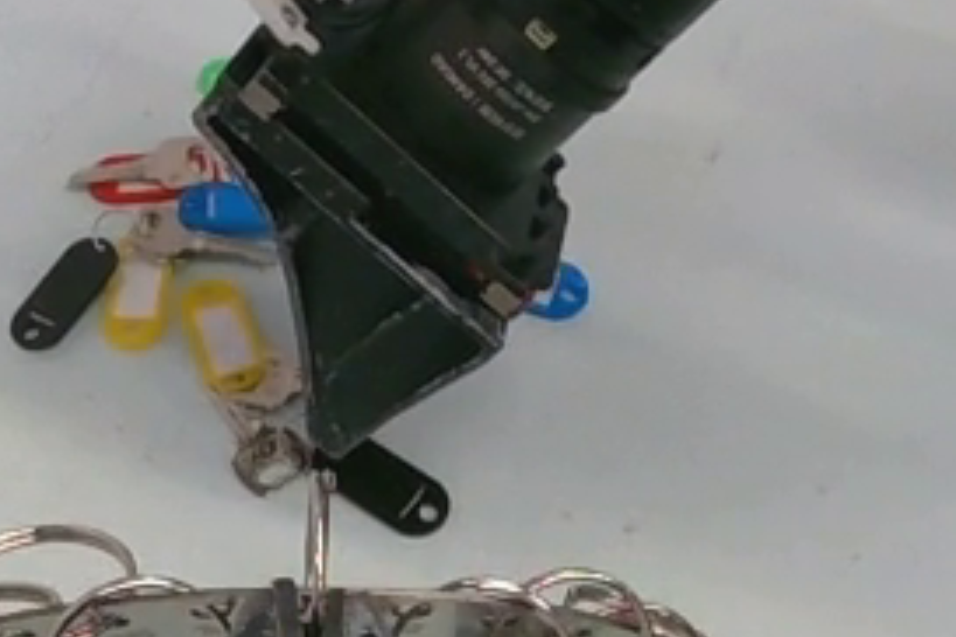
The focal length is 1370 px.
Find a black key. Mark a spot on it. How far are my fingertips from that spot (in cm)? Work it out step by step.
Where the fingertips would meet: at (310, 621), depth ≈ 14.9 cm
Black key: at (85, 264), depth ≈ 47.9 cm
Forward = object depth − fingertip depth = 47.9 − 14.9 = 33.0 cm
Right of the fingertips ≈ -8.3 cm
Down from the fingertips ≈ -8.6 cm
Total distance = √(forward² + right² + down²) = √(33.0² + (-8.3)² + (-8.6)²) = 35.1 cm
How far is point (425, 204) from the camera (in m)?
0.341
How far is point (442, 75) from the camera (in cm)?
32.7
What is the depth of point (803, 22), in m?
0.547
